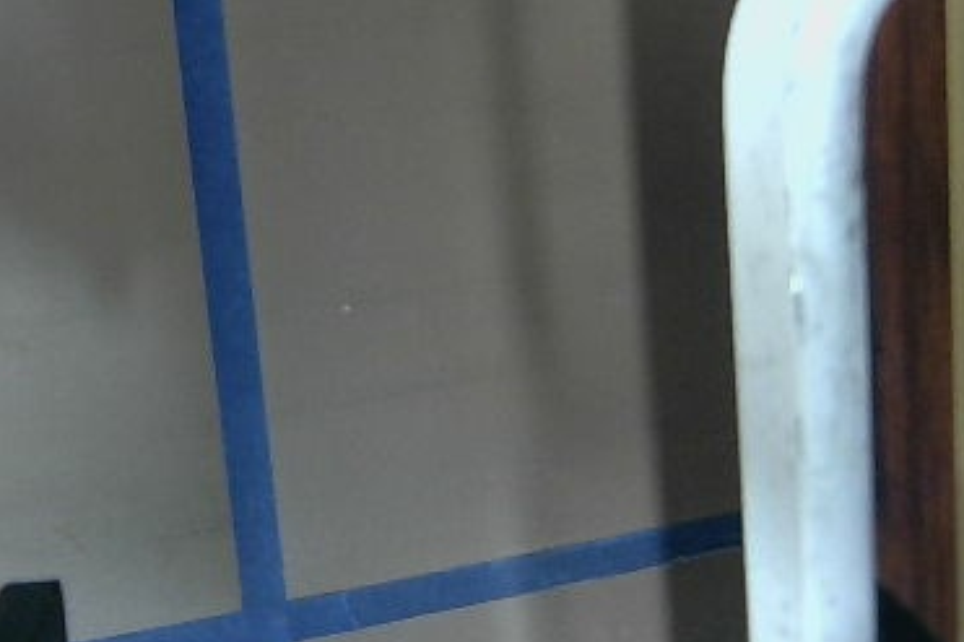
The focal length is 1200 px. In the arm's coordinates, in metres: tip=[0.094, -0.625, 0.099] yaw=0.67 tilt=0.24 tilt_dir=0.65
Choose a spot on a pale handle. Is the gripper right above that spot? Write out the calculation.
Pale handle: at (793, 318)
Spot straight below the gripper: (279, 383)
Gap right in the image: about 0.034 m
Gap up in the image: about 0.042 m
Image right, in the arm's axes = (cos(yaw), sin(yaw)) = (cos(0.67), sin(0.67)) = (0.784, 0.621)
Image up, in the arm's axes = (-sin(yaw), cos(yaw)) = (-0.621, 0.784)
Move = gap right * image right + gap up * image up = 0.034 * (0.784, 0.621) + 0.042 * (-0.621, 0.784) = (0.001, 0.054) m
Target = tip + move = (0.094, -0.625) + (0.001, 0.054) = (0.095, -0.571) m
Distance to move = sqrt(0.001^2 + 0.054^2) = 0.054 m
Lined up (within 0.02 m)? 0.054 >= 0.02, so no
